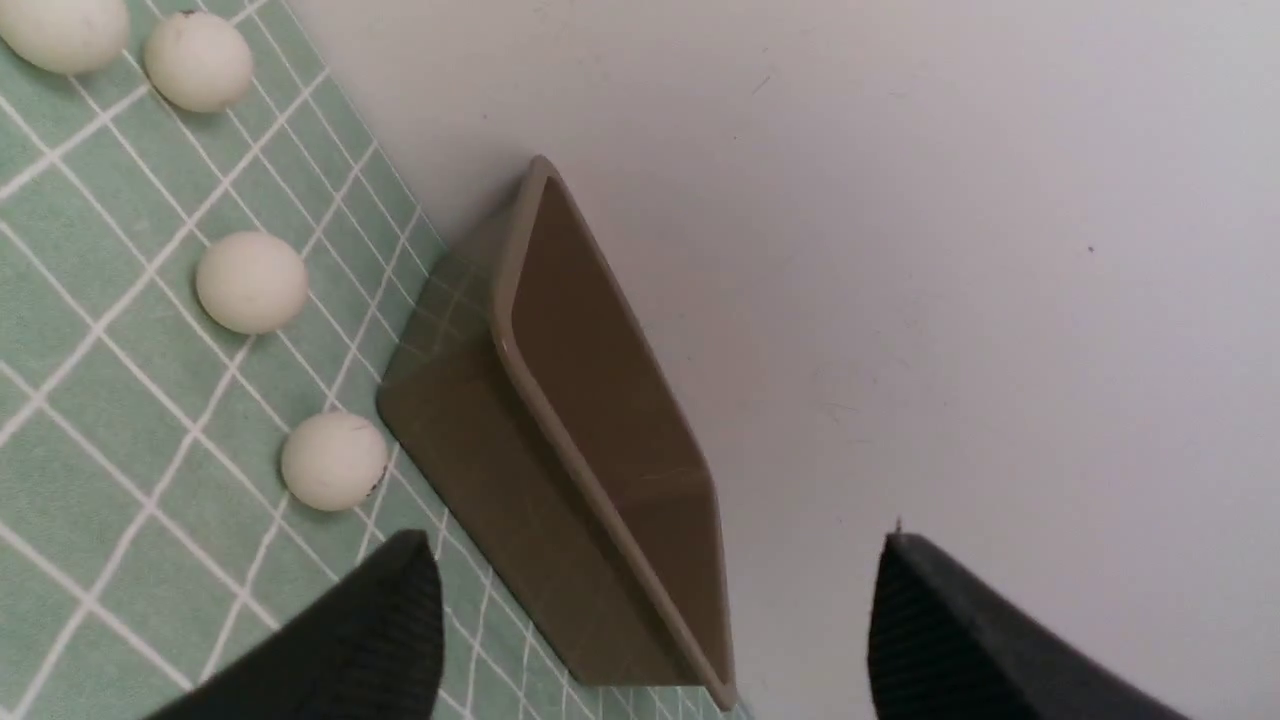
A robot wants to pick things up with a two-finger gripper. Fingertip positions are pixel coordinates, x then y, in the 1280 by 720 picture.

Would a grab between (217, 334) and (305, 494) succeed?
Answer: No

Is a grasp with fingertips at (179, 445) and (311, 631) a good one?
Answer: No

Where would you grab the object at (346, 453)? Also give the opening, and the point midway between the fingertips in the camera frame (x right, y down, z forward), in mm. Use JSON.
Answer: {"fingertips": [[249, 382], [359, 550]], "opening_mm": 83, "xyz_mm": [-135, 39, 362]}

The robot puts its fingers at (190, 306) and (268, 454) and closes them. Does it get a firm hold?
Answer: No

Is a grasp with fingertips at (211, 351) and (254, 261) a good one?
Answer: Yes

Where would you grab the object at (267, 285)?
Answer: [[186, 221], [265, 364]]

